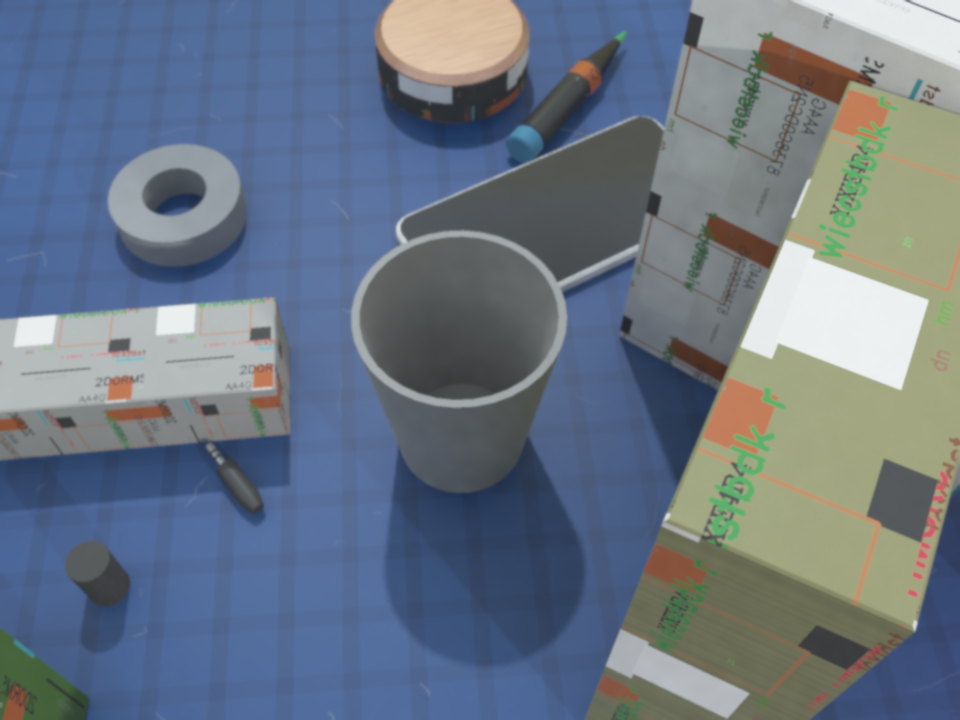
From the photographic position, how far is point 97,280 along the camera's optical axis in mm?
498

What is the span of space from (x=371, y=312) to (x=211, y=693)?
161 mm

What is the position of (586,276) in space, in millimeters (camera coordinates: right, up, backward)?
(52, 41, -495)

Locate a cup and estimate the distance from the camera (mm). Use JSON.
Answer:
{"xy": [459, 348], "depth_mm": 442}

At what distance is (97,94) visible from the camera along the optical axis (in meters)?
0.568

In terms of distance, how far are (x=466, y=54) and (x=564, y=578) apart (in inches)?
11.19

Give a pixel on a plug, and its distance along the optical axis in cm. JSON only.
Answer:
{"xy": [237, 482], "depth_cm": 42.8}

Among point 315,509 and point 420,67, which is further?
point 420,67

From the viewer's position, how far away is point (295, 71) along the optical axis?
579 millimetres

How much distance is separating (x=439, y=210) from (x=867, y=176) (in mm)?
272

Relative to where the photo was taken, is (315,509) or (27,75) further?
(27,75)

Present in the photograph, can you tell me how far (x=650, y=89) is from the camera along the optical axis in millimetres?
573

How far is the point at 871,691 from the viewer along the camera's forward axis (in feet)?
1.287

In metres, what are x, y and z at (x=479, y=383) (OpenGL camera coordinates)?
(0.000, -0.011, -0.459)

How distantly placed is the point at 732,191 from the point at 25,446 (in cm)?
31.4

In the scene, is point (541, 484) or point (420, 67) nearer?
point (541, 484)

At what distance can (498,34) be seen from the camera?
54.5 centimetres

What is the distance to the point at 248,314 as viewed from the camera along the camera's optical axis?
0.437 m

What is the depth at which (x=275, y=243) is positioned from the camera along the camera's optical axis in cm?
51.1
